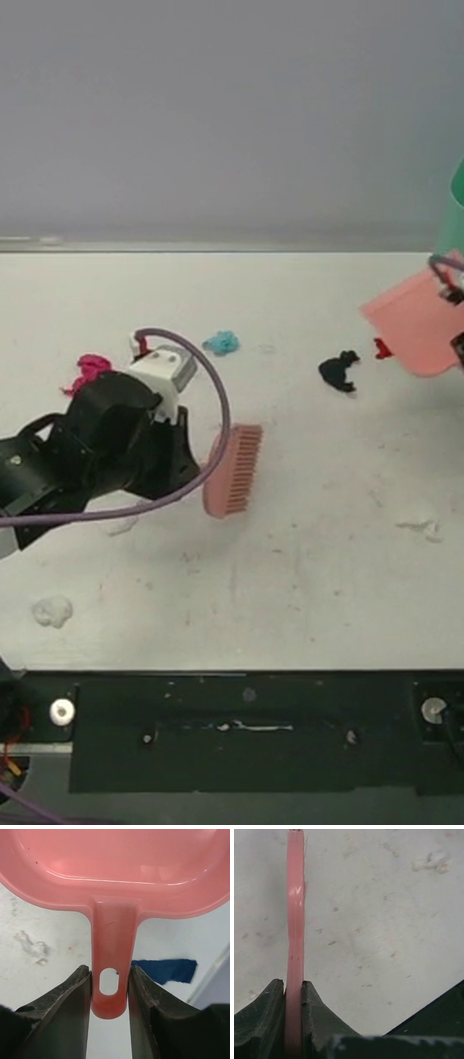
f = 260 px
whether the spot at pixel column 316, row 865 is farther from the viewer than the spot at pixel column 449, row 987 Answer: no
camera to the spot at pixel column 336, row 911 distance pls
Measure in centimeters. Answer: 35.6 centimetres, roughly.
What distance is the spot at pixel column 362, row 957 from the camera at? Measure in centimeters. Answer: Roughly 37.4 centimetres.
please estimate depth for the spot at pixel column 304, row 975
Measure in centimeters. Answer: 33.5 centimetres.
I'd like the distance from the camera to the spot at pixel column 237, row 914. Measure in centimeters. Answer: I'd say 29.7 centimetres.
